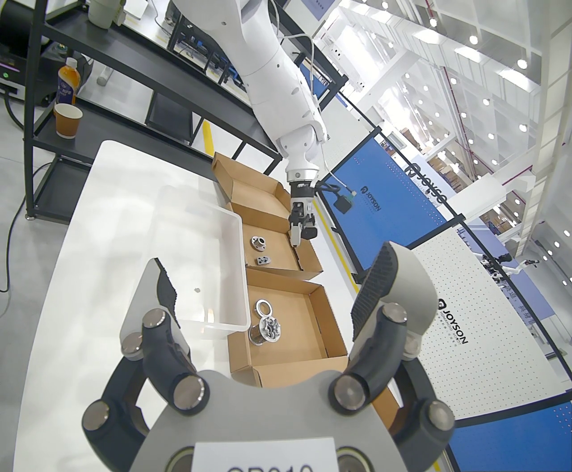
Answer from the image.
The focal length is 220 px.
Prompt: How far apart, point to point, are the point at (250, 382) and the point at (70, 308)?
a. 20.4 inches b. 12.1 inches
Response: b

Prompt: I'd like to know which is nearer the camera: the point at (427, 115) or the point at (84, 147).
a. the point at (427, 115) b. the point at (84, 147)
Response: b

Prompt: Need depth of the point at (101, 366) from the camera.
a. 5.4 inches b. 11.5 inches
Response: b

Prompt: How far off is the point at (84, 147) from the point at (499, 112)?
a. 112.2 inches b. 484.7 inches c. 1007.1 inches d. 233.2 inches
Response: d

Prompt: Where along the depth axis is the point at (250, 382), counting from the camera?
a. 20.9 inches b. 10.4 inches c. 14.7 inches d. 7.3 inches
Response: c

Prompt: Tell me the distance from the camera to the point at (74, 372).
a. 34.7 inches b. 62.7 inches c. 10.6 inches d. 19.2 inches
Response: c

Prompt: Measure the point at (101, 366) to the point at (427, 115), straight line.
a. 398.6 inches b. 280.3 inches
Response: b

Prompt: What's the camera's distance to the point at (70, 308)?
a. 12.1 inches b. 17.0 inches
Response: a

